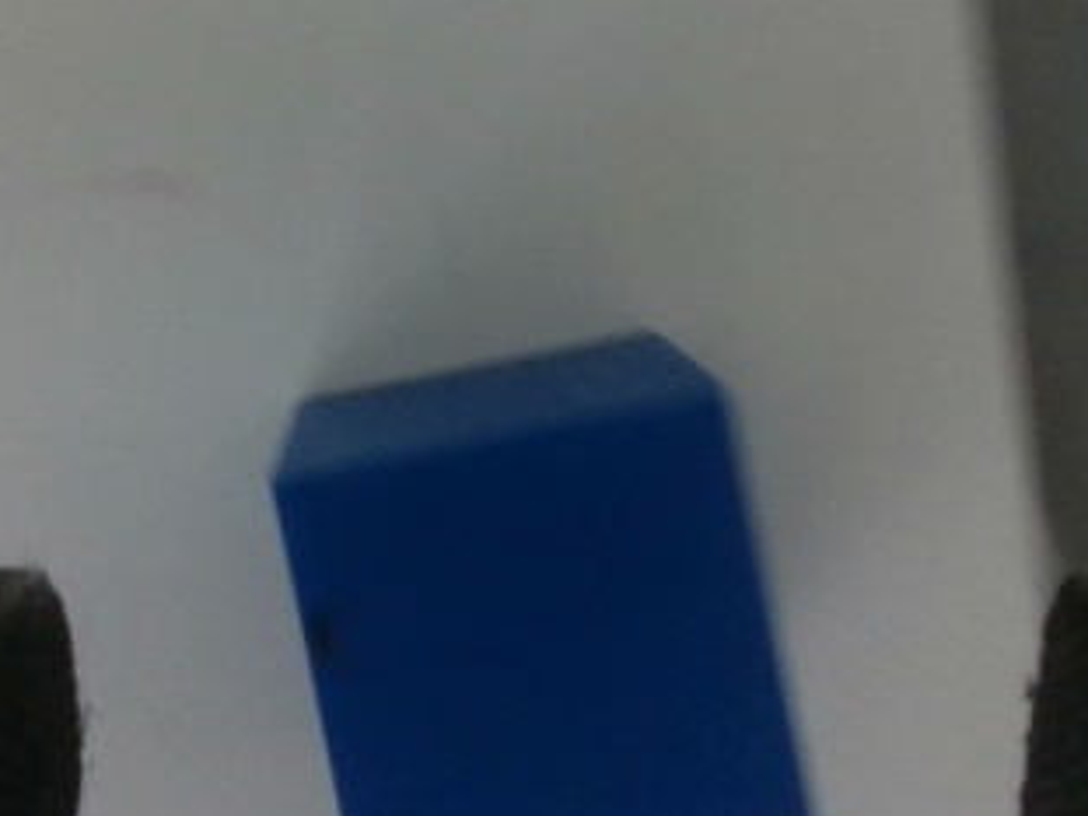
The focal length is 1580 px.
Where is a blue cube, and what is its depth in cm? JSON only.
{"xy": [516, 523], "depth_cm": 16.1}
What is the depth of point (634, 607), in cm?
16.2
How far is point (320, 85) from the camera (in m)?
0.21
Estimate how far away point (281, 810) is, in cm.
21.1
